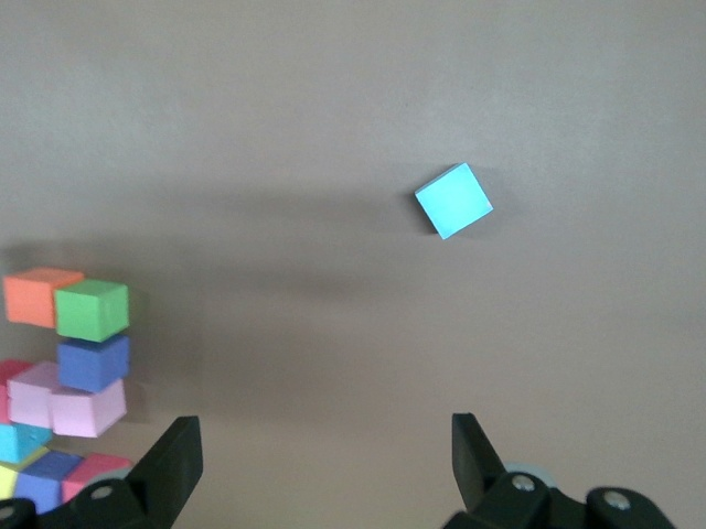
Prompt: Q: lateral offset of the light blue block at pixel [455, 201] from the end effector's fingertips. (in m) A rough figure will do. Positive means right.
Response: 0.12

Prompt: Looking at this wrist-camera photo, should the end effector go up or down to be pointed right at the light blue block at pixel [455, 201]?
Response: up

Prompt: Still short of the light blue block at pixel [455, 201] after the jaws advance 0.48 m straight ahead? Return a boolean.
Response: False

